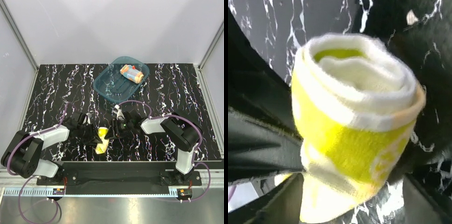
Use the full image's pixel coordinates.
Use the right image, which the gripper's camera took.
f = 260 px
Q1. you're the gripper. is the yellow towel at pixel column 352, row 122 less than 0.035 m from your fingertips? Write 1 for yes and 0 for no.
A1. 0

